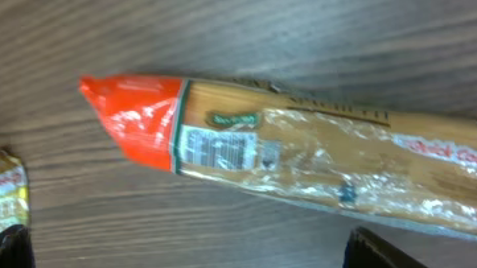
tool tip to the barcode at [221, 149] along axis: 6 inches.
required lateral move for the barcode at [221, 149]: Right.
